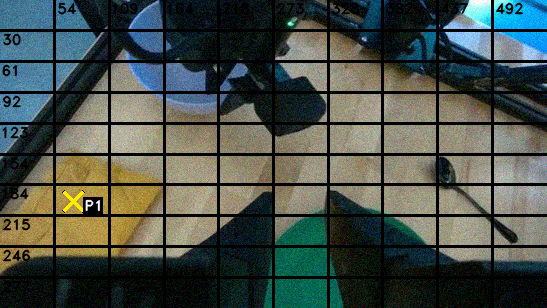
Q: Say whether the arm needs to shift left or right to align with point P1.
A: left
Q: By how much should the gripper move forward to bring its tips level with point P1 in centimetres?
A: 16.8 cm
